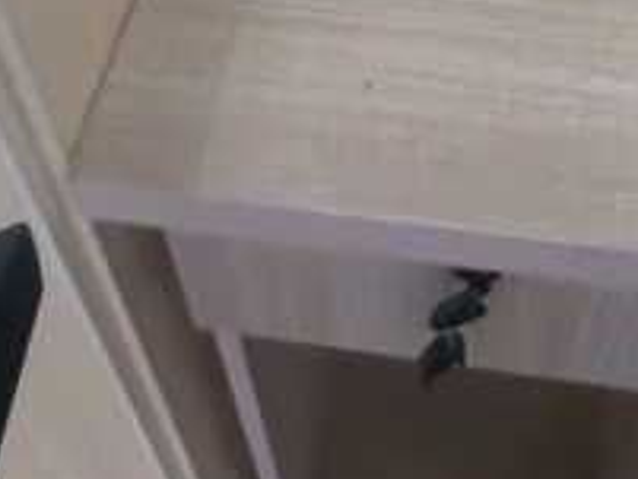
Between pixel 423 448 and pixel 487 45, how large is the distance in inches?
22.14

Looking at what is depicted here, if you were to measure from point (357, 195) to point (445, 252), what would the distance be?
0.04 meters

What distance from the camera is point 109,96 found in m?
0.43

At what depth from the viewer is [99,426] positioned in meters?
0.59

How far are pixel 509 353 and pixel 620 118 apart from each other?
0.13 meters

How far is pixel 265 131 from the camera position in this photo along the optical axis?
0.42 metres

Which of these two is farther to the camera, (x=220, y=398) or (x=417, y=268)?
(x=220, y=398)

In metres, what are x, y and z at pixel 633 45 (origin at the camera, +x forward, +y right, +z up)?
(0.435, 0.131, 0.081)

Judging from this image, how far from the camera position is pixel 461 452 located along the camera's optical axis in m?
0.93

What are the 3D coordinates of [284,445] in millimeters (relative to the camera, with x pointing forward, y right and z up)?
(748, -25, -151)

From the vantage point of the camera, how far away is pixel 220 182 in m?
0.41

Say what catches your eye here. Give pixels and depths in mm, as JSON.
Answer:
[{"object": "small black handle", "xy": [452, 318], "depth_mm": 427}, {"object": "counter", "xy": [528, 26], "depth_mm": 443}]

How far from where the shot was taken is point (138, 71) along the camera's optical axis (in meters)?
0.44

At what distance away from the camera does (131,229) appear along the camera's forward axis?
482 mm

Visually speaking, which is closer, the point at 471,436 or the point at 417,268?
the point at 417,268

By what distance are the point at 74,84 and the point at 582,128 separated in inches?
7.92

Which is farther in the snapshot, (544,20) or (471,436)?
(471,436)

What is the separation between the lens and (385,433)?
3.085ft
